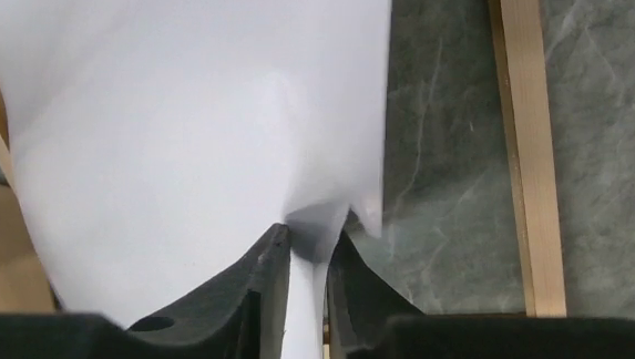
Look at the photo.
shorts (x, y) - no shorts in this image
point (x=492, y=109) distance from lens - 23.5 cm
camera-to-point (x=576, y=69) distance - 21.7 cm
